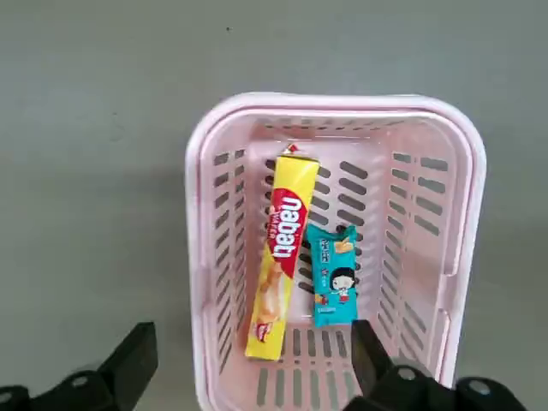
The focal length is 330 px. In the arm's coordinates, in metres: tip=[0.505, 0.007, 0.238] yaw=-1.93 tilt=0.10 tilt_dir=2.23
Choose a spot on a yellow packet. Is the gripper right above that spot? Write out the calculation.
Yellow packet: pixel (282, 249)
Going straight down, the gripper lands at: (274, 237)
Gap right in the image ≈ 0.007 m
Gap up in the image ≈ -0.011 m
Image right, in the arm's axes = (cos(yaw), sin(yaw)) = (cos(-1.93), sin(-1.93)) = (-0.352, -0.936)
Image up, in the arm's axes = (-sin(yaw), cos(yaw)) = (0.936, -0.352)
Move = gap right × image right + gap up × image up = 0.007 × (-0.352, -0.936) + (-0.011) × (0.936, -0.352) = (-0.013, -0.003) m
Goal = tip + move = (0.505, 0.007) + (-0.013, -0.003) = (0.492, 0.004) m
Length of the move = √((-0.013)² + (-0.003)²) = 0.013 m
Lined up (within 0.02 m)? 0.013 < 0.02, so yes
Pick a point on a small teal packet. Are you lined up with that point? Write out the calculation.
Small teal packet: pixel (335, 275)
Going straight down, the gripper lands at: (274, 237)
Gap right in the image ≈ 0.062 m
Gap up in the image ≈ -0.061 m
Image right, in the arm's axes = (cos(yaw), sin(yaw)) = (cos(-1.93), sin(-1.93)) = (-0.352, -0.936)
Image up, in the arm's axes = (-sin(yaw), cos(yaw)) = (0.936, -0.352)
Move = gap right × image right + gap up × image up = 0.062 × (-0.352, -0.936) + (-0.061) × (0.936, -0.352) = (-0.079, -0.037) m
Goal = tip + move = (0.505, 0.007) + (-0.079, -0.037) = (0.426, -0.030) m
Length of the move = √((-0.079)² + (-0.037)²) = 0.087 m
Lined up (within 0.02 m)? 0.087 ≥ 0.02, so no
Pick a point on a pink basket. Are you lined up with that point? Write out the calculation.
Pink basket: pixel (201, 256)
Going straight down, the gripper lands at: (274, 237)
Gap right in the image ≈ -0.049 m
Gap up in the image ≈ 0.002 m
Image right, in the arm's axes = (cos(yaw), sin(yaw)) = (cos(-1.93), sin(-1.93)) = (-0.352, -0.936)
Image up, in the arm's axes = (-sin(yaw), cos(yaw)) = (0.936, -0.352)
Move = gap right × image right + gap up × image up = -0.049 × (-0.352, -0.936) + 0.002 × (0.936, -0.352) = (0.019, 0.045) m
Goal = tip + move = (0.505, 0.007) + (0.019, 0.045) = (0.524, 0.052) m
Length of the move = √(0.019² + 0.045²) = 0.049 m
Lined up (within 0.02 m)? 0.049 ≥ 0.02, so no
